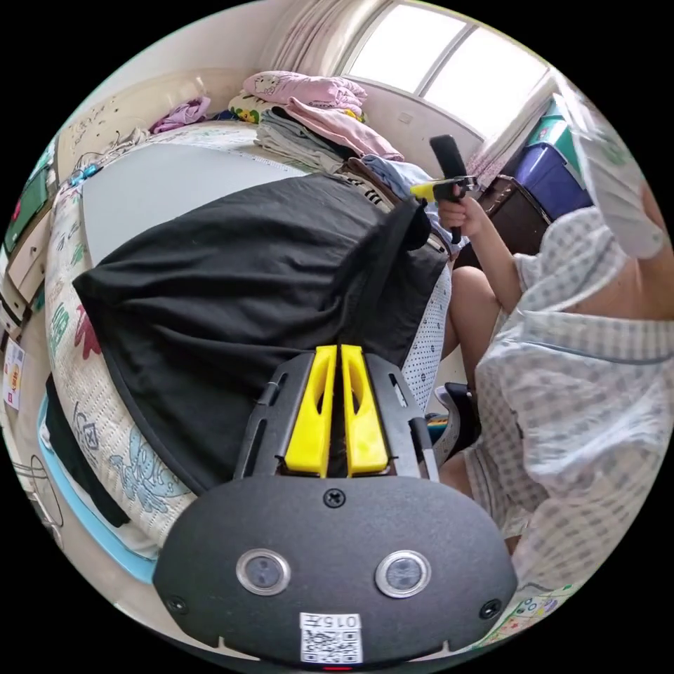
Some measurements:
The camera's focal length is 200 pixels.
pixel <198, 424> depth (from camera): 13 cm
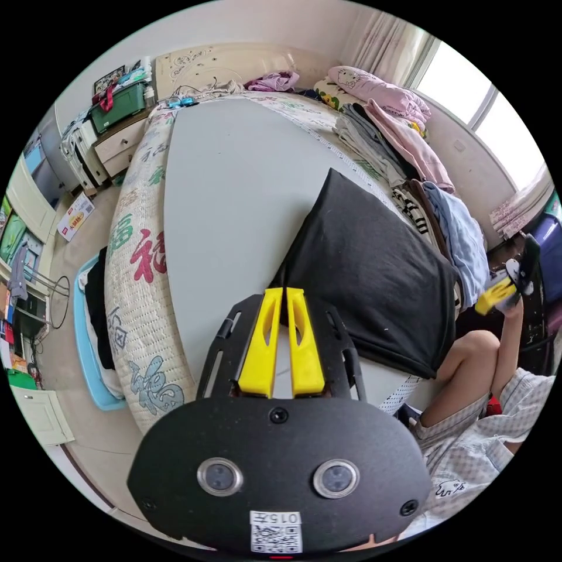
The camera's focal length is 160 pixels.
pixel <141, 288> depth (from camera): 19 cm
